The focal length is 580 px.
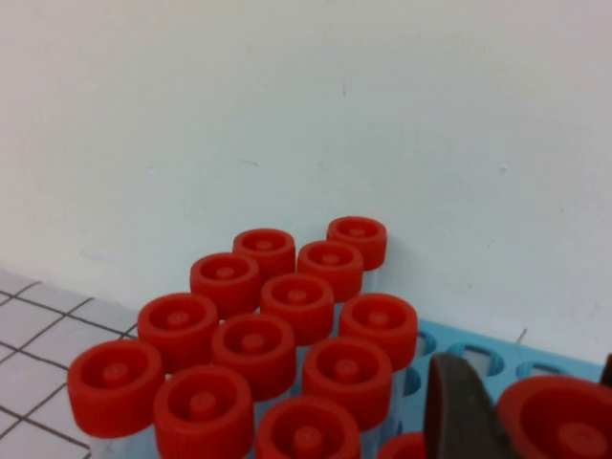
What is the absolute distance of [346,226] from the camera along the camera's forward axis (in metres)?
0.27

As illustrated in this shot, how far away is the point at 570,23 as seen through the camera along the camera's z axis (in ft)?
0.73

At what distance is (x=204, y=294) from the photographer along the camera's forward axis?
0.22m

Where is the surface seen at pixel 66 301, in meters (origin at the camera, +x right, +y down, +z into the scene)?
(-0.159, 0.045, 0.399)

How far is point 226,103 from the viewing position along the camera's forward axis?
296mm

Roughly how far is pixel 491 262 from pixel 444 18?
0.11 metres

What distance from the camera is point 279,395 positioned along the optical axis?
18.5cm

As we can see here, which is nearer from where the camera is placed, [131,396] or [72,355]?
[131,396]

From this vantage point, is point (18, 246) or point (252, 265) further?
point (18, 246)

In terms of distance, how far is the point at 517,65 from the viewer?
23.5 centimetres

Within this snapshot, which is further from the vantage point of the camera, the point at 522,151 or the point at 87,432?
the point at 522,151

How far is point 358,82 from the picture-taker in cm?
26.4

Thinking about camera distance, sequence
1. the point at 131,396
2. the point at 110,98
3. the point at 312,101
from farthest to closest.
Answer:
the point at 110,98 → the point at 312,101 → the point at 131,396

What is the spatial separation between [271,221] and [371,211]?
0.189 feet

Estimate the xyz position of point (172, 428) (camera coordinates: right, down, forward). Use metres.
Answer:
(-0.033, 0.050, 0.151)

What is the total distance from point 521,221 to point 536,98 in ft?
0.18

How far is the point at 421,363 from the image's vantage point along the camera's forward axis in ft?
0.86

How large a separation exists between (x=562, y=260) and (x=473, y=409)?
0.19m

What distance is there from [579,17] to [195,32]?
0.17m

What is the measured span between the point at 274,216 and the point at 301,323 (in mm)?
114

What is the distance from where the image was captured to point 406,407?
0.24 meters

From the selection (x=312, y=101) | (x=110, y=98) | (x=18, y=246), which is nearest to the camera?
(x=312, y=101)

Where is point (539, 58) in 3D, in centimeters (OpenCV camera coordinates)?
(9.6, -7.1, 23.1)
